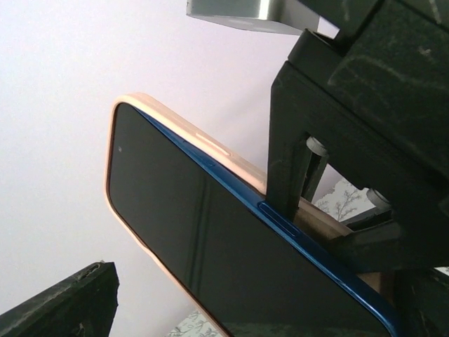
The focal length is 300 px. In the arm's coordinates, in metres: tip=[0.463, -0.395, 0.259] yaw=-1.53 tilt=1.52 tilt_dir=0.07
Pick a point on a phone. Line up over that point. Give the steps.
Phone: pixel (230, 240)
Spot straight below the gripper: (290, 323)
Error right in the picture: about -0.010 m
Error up in the picture: about 0.022 m
Picture right, in the arm's axes = (cos(yaw), sin(yaw)) = (cos(-1.53), sin(-1.53)) = (0.041, -0.999)
Picture up, in the arm's axes = (-sin(yaw), cos(yaw)) = (0.999, 0.041)
Move = error right * picture right + error up * picture up = -0.010 * (0.041, -0.999) + 0.022 * (0.999, 0.041) = (0.022, 0.011) m
Goal = tip + move = (0.463, -0.395) + (0.022, 0.011) = (0.485, -0.384) m
Length of the move = sqrt(0.022^2 + 0.011^2) = 0.025 m
Lined up already (within 0.02 m)? 0.025 >= 0.02, so no
